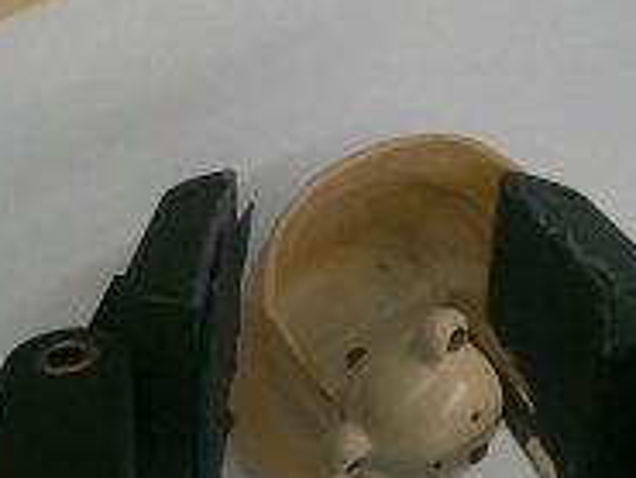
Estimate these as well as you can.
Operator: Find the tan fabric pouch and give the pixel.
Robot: There isn't a tan fabric pouch in this view.
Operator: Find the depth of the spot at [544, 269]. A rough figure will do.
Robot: The picture puts the spot at [544, 269] at a depth of 89 millimetres.
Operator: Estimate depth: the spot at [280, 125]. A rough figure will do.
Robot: Measured from the camera, the spot at [280, 125] is 270 millimetres away.
